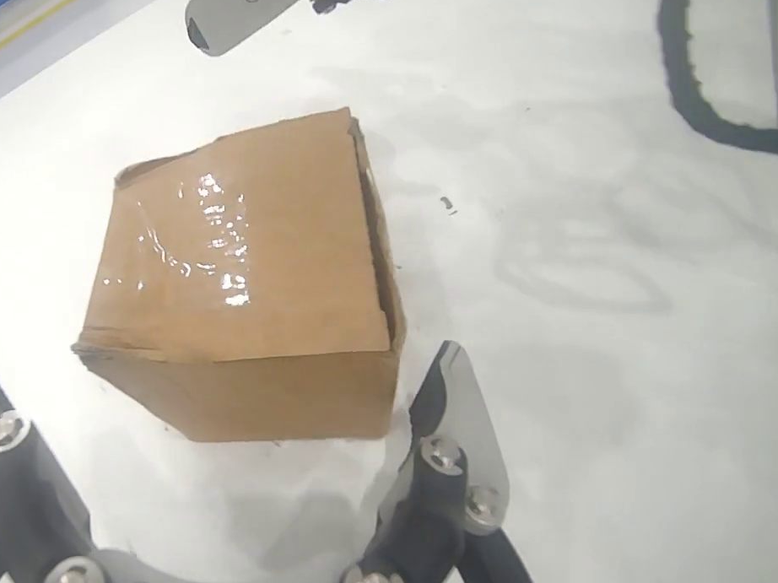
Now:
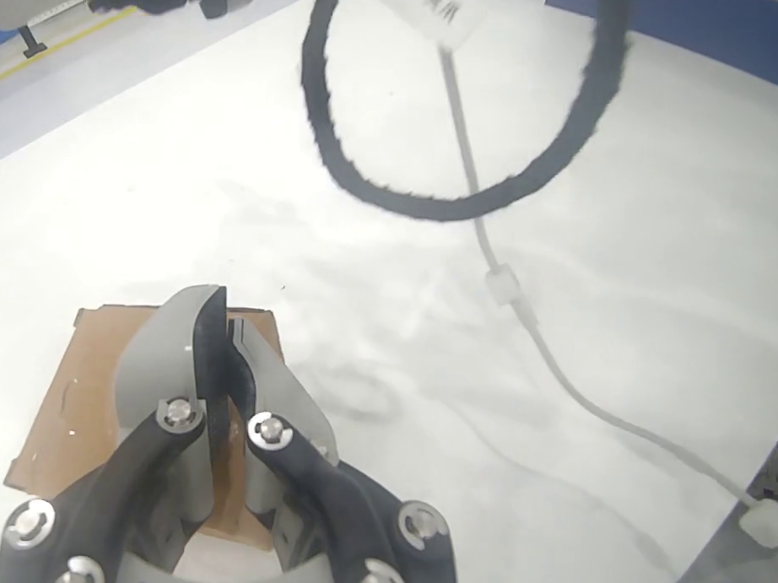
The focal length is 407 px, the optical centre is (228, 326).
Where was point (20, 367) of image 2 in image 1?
hidden
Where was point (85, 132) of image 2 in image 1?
out of view
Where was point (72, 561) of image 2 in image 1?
on the gripper
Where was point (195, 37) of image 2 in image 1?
out of view
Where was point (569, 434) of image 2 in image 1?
out of view
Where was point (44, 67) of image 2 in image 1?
out of view
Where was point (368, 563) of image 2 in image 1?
on the gripper
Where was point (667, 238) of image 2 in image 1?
out of view
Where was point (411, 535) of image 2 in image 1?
on the gripper
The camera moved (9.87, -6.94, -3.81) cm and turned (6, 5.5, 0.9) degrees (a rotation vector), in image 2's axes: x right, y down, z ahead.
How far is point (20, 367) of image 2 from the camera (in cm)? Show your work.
In image 1: hidden, so can't triangulate
Depth ~ 28.0 cm
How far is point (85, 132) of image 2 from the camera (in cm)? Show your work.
In image 1: out of view, so can't triangulate
Depth ~ 44.2 cm
